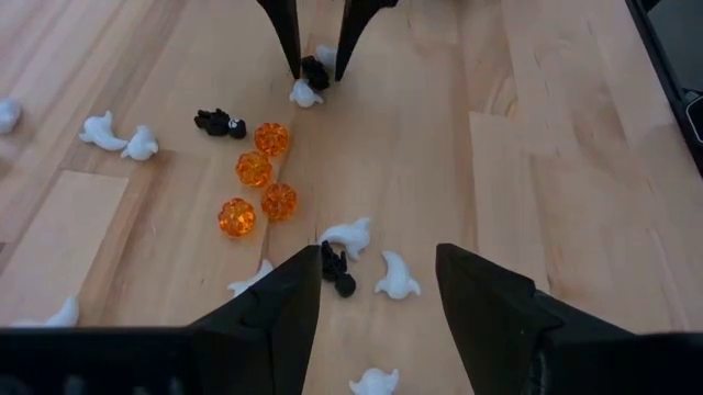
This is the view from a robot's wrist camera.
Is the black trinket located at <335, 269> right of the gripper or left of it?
left
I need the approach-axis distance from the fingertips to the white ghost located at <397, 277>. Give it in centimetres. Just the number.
8.6
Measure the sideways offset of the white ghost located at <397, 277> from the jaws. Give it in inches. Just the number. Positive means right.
0.6
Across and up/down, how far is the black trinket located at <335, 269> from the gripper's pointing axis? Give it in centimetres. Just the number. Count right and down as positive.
[-2.1, 5.4]
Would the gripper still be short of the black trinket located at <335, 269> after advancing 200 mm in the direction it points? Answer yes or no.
No.
